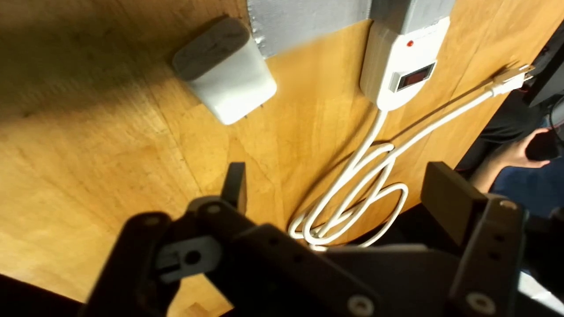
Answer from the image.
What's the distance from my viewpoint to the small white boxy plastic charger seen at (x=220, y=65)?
around 159 mm

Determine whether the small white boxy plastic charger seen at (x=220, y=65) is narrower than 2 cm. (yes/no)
no

